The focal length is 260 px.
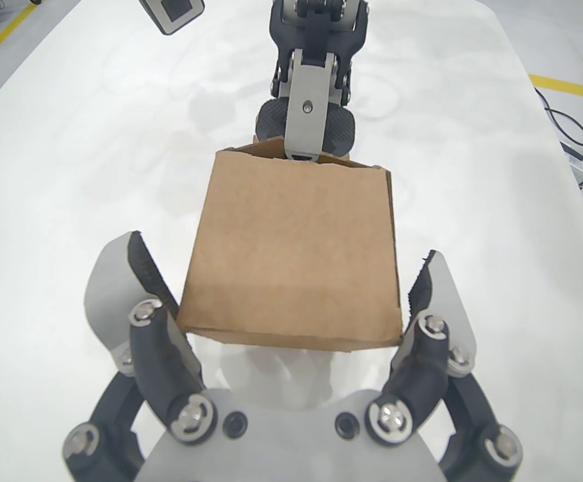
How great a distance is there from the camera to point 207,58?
27.4 centimetres

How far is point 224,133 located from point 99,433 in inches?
8.71

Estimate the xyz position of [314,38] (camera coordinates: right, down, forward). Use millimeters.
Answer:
(11, -95, 120)

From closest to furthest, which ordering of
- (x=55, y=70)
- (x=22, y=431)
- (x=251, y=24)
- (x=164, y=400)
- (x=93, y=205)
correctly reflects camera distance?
1. (x=164, y=400)
2. (x=22, y=431)
3. (x=93, y=205)
4. (x=55, y=70)
5. (x=251, y=24)

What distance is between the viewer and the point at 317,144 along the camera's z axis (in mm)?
132

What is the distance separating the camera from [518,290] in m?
0.186

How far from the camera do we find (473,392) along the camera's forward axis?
0.072 meters

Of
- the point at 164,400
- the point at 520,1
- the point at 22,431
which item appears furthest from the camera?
the point at 520,1

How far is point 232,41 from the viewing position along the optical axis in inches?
11.37

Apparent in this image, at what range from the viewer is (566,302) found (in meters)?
0.183

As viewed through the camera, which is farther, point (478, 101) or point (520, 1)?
point (520, 1)

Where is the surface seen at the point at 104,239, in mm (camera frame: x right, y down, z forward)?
(-133, -1, 184)

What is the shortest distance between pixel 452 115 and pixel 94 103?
35.4cm

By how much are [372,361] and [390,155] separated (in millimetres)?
173

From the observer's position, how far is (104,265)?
82mm

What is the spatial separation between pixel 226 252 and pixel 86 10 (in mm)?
439

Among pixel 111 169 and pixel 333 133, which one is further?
pixel 111 169

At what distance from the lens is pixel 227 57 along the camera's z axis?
276mm

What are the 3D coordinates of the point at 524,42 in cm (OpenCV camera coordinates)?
(136.8, -116.7, 138.7)

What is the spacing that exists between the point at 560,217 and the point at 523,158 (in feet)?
0.219

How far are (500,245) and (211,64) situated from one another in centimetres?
32.2

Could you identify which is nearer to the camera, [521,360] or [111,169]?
[521,360]

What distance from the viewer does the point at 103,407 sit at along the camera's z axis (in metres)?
0.071
